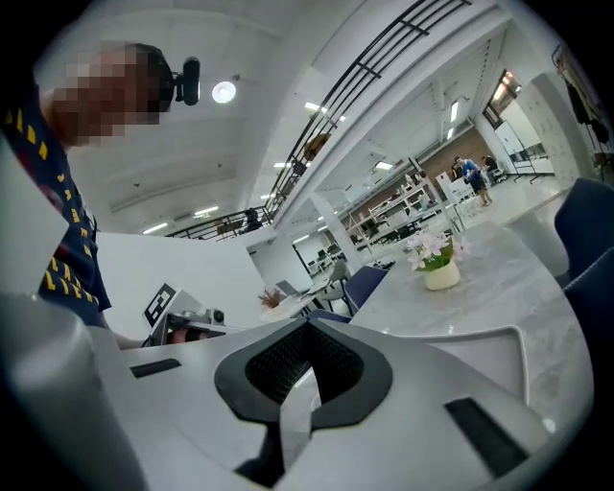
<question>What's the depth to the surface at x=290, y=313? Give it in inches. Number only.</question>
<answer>45.9</answer>
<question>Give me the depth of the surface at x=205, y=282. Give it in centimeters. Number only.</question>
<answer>236.9</answer>
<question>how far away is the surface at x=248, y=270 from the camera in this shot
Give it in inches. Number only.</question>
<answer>117.6</answer>
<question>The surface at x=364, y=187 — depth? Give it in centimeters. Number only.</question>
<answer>267.7</answer>
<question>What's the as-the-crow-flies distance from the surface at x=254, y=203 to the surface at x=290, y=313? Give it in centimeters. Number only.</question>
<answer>762.3</answer>
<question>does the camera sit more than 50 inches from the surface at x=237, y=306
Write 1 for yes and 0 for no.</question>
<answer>1</answer>
